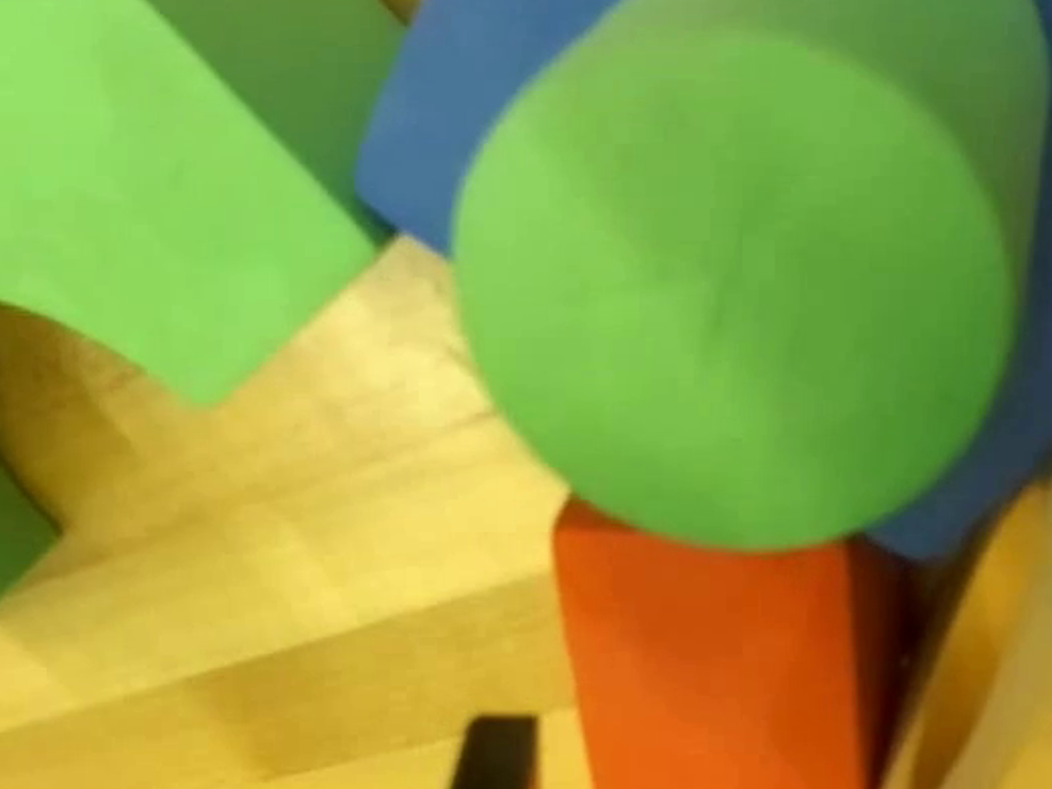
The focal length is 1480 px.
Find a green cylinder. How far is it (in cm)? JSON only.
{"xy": [745, 211], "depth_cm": 9.4}
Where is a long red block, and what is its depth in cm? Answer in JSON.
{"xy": [735, 646], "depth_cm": 18.1}
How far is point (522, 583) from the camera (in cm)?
23.3
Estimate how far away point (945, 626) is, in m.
0.17
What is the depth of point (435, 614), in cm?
24.3
